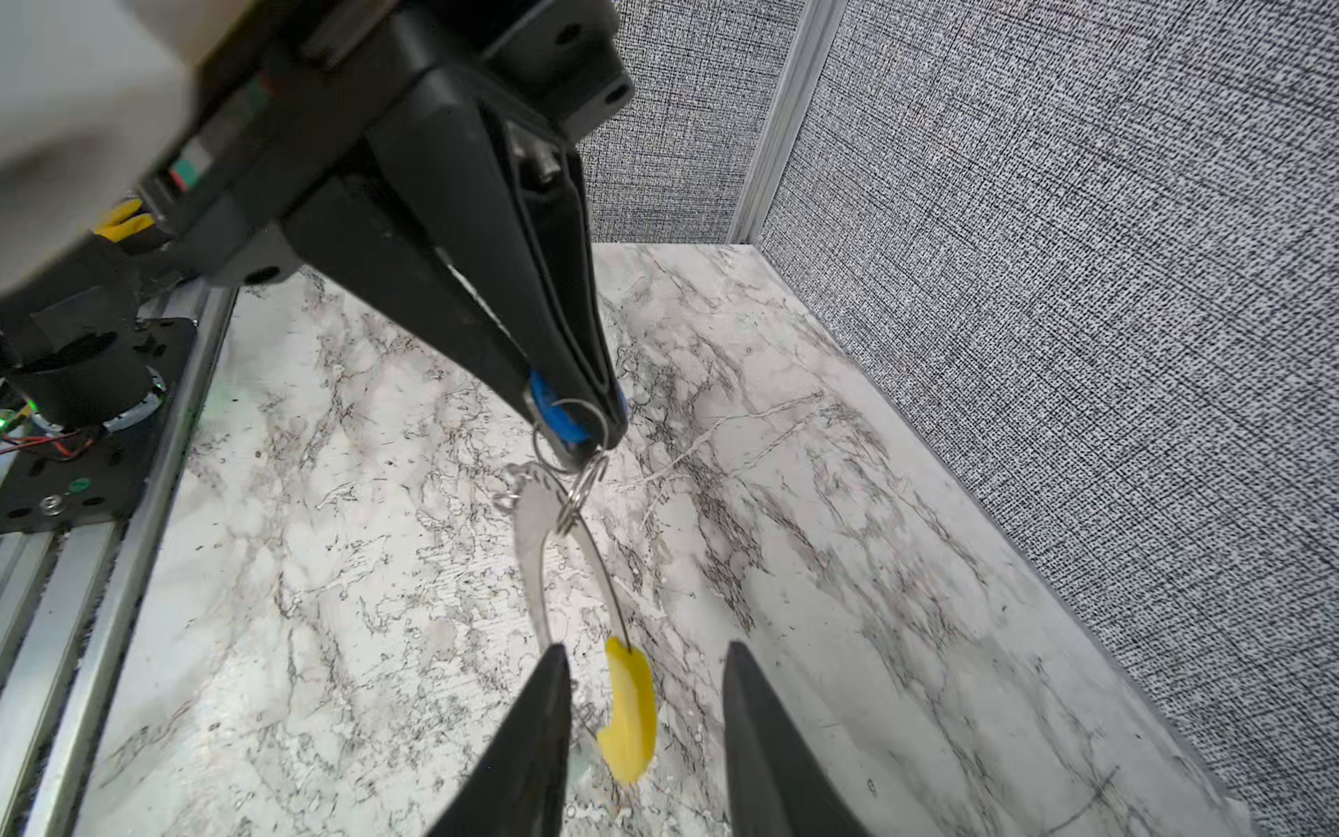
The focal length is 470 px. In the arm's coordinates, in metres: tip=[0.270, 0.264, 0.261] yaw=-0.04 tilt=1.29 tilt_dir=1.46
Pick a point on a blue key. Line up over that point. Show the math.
Blue key: at (555, 417)
Going straight down, the gripper lands: below the image
Gap right in the image ≈ -0.026 m
Gap up in the image ≈ 0.043 m
Image right, in the arm's axes = (cos(yaw), sin(yaw)) = (cos(-0.04), sin(-0.04)) = (0.999, -0.040)
Image up, in the arm's axes = (-sin(yaw), cos(yaw)) = (0.040, 0.999)
Move = gap right × image right + gap up × image up = -0.026 × (0.999, -0.040) + 0.043 × (0.040, 0.999) = (-0.024, 0.044) m
Goal = tip + move = (0.270, 0.264) + (-0.024, 0.044) = (0.246, 0.308) m
Length of the move = √((-0.024)² + 0.044²) = 0.050 m
Already lined up (within 0.02 m)? 0.050 ≥ 0.02, so no
